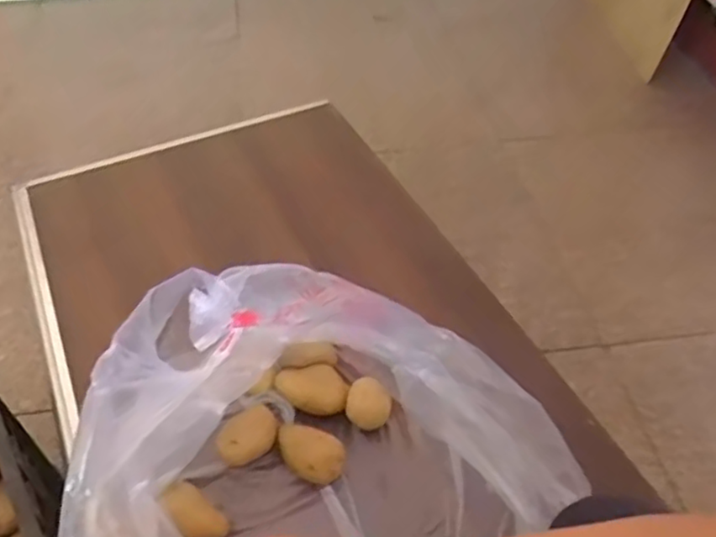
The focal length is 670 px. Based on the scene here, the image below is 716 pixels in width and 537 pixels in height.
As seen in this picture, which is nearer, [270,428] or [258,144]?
[270,428]

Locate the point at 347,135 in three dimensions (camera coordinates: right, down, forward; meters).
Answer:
(-0.018, -0.229, 1.149)

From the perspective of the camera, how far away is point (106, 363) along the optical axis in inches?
21.04

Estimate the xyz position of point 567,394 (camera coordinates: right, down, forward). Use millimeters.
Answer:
(250, 150, 796)

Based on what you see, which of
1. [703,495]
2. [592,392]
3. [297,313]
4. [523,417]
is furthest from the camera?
[592,392]

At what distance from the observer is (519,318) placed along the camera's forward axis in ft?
3.979

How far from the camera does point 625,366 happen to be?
1128 millimetres

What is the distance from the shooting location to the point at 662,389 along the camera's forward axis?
1.112m

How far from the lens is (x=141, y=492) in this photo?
0.549 metres

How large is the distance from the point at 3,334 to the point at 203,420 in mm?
804

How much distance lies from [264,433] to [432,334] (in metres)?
0.209

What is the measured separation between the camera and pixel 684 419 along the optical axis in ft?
3.533

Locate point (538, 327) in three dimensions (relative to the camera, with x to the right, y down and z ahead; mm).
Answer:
(323, 105, 1196)

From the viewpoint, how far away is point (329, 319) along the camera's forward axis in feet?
2.103

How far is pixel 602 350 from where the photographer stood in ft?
3.806

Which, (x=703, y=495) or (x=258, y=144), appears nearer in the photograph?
(x=703, y=495)

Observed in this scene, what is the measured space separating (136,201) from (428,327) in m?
0.621

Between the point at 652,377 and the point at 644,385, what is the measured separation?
0.022m

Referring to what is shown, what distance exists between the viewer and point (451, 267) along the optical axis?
91.0cm

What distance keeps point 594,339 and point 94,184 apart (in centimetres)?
90.2

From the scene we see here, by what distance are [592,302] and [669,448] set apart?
0.312m

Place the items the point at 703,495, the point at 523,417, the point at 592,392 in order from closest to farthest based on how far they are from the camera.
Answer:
the point at 523,417 < the point at 703,495 < the point at 592,392

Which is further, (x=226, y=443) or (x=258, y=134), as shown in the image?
(x=258, y=134)
